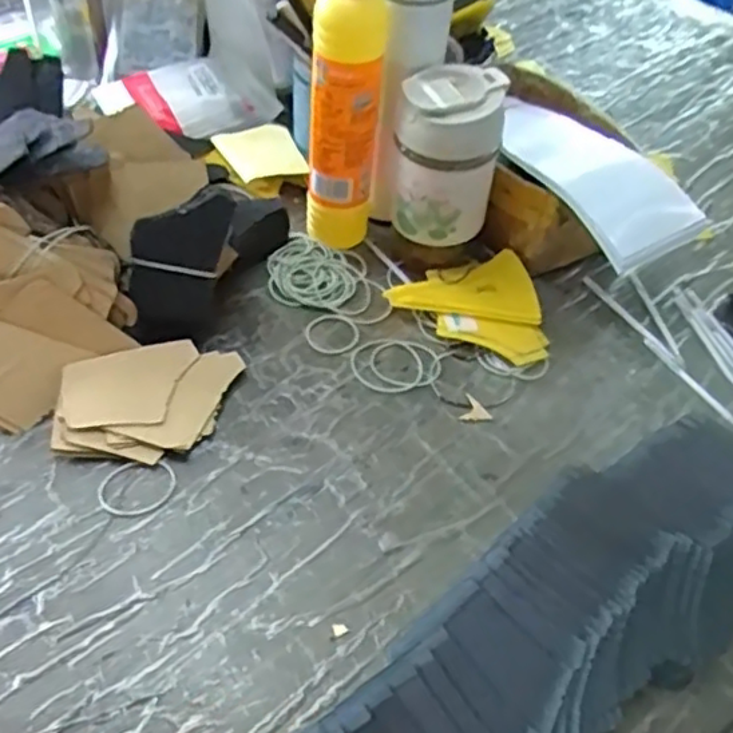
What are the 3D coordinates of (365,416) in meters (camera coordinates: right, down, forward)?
(0.000, 0.036, 0.542)

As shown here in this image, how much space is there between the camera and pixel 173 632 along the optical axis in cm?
42.6

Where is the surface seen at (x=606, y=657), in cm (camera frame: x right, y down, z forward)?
(13.0, 15.8, 40.5)

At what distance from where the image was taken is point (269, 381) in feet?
1.820

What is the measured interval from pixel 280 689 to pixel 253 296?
31.5cm

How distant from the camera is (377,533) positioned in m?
0.478

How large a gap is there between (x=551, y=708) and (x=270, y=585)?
0.172 metres

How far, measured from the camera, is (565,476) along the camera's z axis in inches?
18.27

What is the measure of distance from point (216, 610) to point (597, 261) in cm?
44.7

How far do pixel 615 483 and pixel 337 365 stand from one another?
0.223m

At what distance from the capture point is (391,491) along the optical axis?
0.501 meters

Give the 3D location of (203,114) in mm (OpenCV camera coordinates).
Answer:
(-161, -250, 741)

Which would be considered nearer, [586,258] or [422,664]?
[422,664]

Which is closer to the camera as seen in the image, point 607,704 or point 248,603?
point 607,704

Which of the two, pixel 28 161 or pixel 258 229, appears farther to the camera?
pixel 258 229

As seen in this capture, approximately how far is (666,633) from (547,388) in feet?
0.683

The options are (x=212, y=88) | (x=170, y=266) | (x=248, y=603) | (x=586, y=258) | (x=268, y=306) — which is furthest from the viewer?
(x=212, y=88)

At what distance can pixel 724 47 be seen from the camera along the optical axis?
943 mm

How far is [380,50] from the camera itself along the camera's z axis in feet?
1.782

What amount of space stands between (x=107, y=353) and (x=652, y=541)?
38.0 centimetres

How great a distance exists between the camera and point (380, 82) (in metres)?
0.556

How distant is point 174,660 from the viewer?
41.4cm

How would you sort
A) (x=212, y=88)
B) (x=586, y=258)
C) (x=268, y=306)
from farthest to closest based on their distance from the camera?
1. (x=212, y=88)
2. (x=586, y=258)
3. (x=268, y=306)
